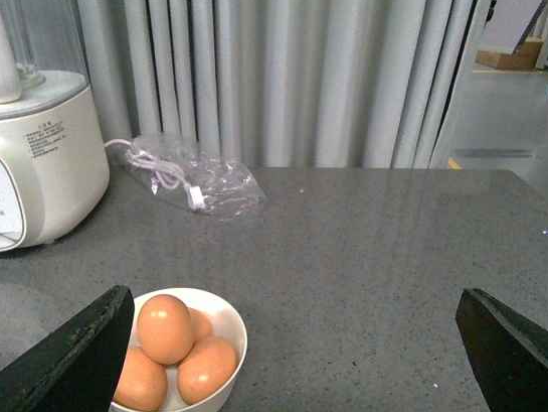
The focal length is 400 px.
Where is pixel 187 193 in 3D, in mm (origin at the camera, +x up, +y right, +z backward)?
(17, -123, -563)

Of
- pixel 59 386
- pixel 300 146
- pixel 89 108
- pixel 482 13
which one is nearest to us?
pixel 59 386

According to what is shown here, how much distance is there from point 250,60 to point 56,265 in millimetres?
400

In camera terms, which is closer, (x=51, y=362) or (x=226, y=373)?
(x=51, y=362)

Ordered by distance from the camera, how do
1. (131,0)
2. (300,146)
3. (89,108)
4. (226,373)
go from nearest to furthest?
(226,373) → (89,108) → (131,0) → (300,146)

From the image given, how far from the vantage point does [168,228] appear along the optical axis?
51.7 centimetres

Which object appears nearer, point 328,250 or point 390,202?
point 328,250

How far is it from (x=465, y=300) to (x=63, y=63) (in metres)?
0.587

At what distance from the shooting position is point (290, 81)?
62.5cm

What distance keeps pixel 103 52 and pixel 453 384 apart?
59.3 cm

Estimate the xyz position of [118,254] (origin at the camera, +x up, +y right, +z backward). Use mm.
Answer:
(-57, -184, -463)

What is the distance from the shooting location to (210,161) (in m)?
0.600

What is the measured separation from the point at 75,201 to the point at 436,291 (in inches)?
16.47

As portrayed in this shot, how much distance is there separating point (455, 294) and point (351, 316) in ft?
0.398

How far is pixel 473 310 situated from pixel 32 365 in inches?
3.73

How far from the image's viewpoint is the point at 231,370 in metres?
0.287

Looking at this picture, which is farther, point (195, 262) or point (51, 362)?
point (195, 262)

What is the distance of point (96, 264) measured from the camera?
44.5cm

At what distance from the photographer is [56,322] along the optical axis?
0.368 meters

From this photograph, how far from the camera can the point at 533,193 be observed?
628mm

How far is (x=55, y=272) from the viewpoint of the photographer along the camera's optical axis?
0.430 m

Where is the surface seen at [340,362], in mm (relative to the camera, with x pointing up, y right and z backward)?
(-134, 57, -344)

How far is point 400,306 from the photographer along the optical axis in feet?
1.335
